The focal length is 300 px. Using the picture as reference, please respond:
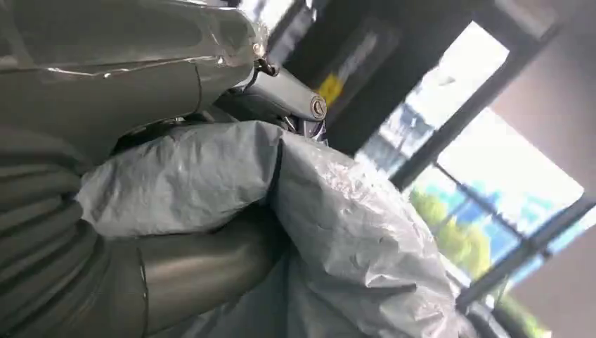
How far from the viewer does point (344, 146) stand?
385 millimetres

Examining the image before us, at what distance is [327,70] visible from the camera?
38.7 cm

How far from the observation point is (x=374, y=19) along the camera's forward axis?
36.9cm

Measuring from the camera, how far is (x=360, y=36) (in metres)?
0.375

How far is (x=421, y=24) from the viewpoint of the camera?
35.8 centimetres

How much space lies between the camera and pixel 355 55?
0.378 meters

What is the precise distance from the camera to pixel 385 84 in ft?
1.224

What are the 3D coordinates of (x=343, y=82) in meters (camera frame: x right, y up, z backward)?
(0.051, 0.112, -0.384)

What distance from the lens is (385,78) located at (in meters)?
0.372

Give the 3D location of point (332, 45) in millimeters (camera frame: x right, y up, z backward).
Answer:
(37, 160, -384)

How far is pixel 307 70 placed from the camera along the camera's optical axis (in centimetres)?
39.4

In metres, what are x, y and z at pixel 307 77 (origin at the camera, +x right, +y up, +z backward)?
(0.006, 0.122, -0.395)
